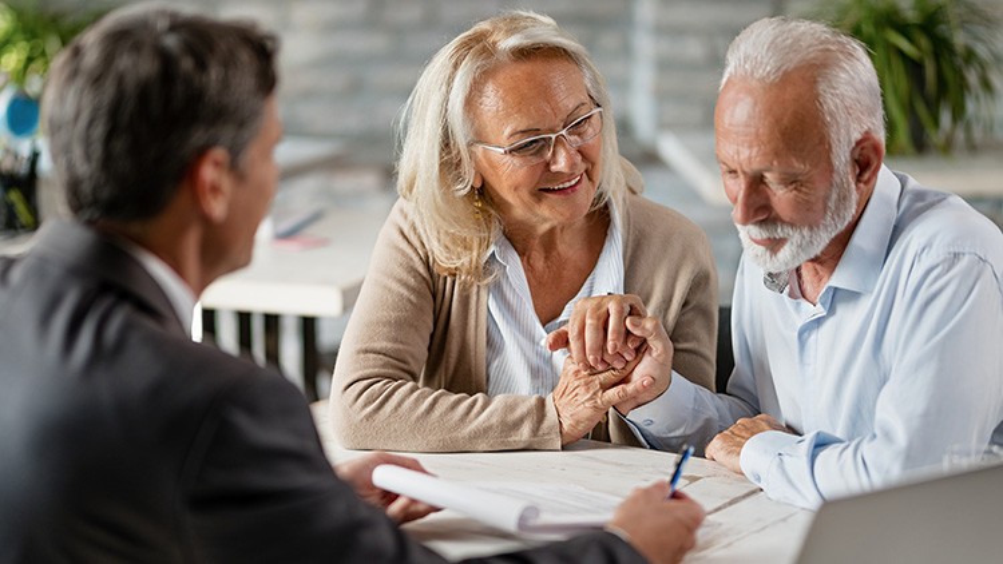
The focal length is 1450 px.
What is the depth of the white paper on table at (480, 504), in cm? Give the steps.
Opposite edges: (374, 485), (613, 515)
Real size ≈ 27.2 cm
Apparent size = √((613 - 374)² + (515 - 485)²) = 241 px
Distance = focal length × real size / apparent size = 1450 × 27.2 / 241 = 163.7 cm
